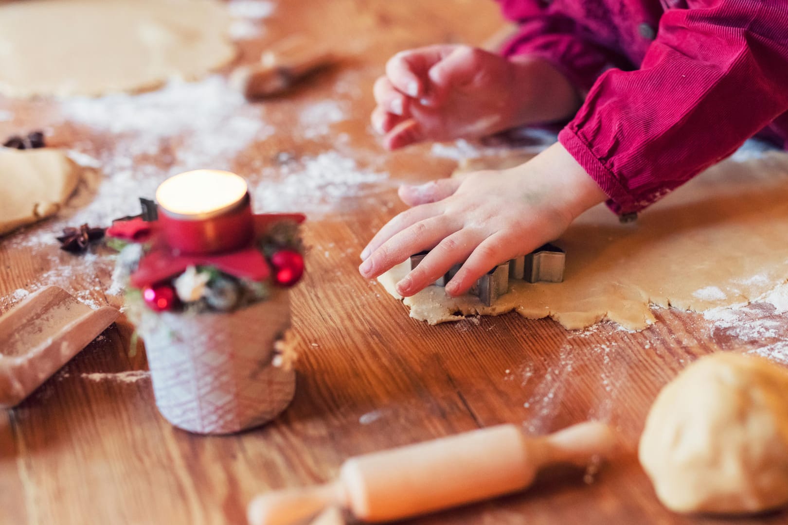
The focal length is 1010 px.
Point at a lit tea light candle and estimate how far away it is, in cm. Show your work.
Position in the image: (205, 211)
Endpoints: (156, 202), (252, 219)
Span in pixels = √((252 − 156)² + (219 − 202)²) = 97 px
True span ≈ 3.9 cm
Distance from the camera = focal length × true span ÷ span in pixels = 1010 × 3.9 ÷ 97 = 40.6 cm
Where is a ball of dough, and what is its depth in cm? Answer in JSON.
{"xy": [732, 436], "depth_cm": 38.8}
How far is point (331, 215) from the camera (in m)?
0.627
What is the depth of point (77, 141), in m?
0.719
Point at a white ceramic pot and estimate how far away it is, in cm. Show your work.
Position in the image: (220, 366)
Endpoints: (151, 366), (292, 370)
Span in pixels = √((292 − 151)² + (370 − 366)²) = 141 px
True span ≈ 5.9 cm
Distance from the camera = focal length × true span ÷ span in pixels = 1010 × 5.9 ÷ 141 = 42.3 cm
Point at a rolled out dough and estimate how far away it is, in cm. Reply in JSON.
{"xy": [686, 249], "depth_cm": 58.0}
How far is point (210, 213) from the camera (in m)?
0.397
